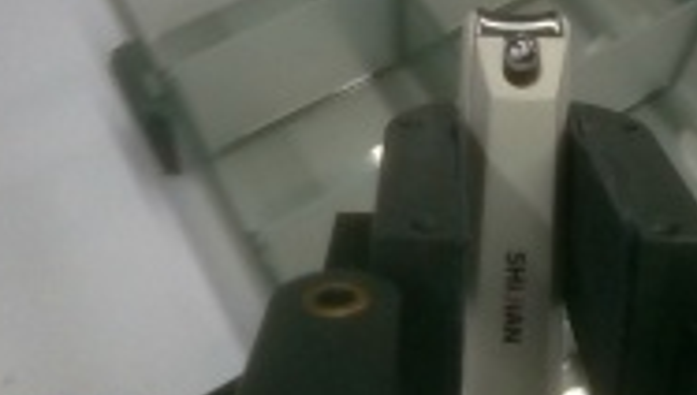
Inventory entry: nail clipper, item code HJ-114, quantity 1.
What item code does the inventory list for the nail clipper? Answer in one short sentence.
The nail clipper's item code is HJ-114.
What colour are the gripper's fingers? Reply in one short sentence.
The gripper's fingers are black.
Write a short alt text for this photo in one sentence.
A nail clipper is held between two gripper fingers above a clear, divided container.
Please report the distance between the lens and the white nail clipper at (512, 210).
About 0.085 m.
When you look at this picture and think about how far things are from the camera, which would you say is nearer, the spot at pixel (594, 363) or the spot at pixel (132, 54)?
The spot at pixel (594, 363).
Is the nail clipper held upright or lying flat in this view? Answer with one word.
Upright
